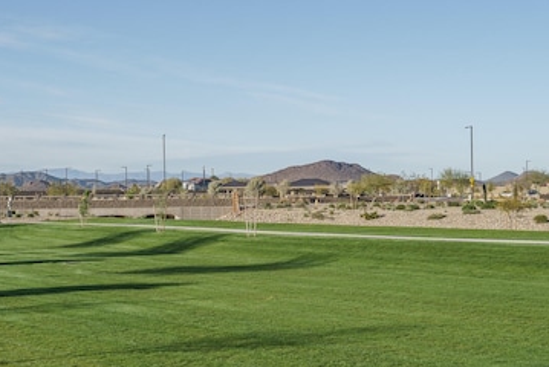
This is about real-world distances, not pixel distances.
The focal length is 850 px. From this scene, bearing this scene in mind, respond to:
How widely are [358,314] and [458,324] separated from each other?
2.55 metres

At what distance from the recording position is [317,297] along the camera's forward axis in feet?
73.5

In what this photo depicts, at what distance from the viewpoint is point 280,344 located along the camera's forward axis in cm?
1539

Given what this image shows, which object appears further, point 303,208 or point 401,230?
point 303,208

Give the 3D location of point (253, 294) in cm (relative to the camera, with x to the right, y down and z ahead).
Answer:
(-59, 304, 2316)

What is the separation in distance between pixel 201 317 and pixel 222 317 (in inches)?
19.0

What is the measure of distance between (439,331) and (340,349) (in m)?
2.87

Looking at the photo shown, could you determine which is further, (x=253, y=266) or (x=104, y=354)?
(x=253, y=266)

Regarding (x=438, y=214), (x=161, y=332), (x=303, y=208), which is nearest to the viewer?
(x=161, y=332)

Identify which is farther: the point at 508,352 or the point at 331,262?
the point at 331,262

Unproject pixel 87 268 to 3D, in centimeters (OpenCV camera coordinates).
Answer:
(-708, 323, 3205)

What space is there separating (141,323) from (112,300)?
4.26m

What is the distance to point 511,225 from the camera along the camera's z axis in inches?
1878

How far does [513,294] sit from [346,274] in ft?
22.6

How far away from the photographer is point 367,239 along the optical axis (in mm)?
37334

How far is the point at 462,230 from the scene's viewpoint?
42469 millimetres

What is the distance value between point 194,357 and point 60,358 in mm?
2237

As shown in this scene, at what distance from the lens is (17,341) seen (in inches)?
621

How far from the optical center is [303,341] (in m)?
15.7

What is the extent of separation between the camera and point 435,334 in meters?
16.5

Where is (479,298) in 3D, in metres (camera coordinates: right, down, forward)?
(5.21, 2.94, 21.61)

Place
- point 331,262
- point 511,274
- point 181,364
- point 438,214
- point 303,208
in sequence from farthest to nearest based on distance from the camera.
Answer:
1. point 303,208
2. point 438,214
3. point 331,262
4. point 511,274
5. point 181,364

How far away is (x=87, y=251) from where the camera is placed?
41.3 m
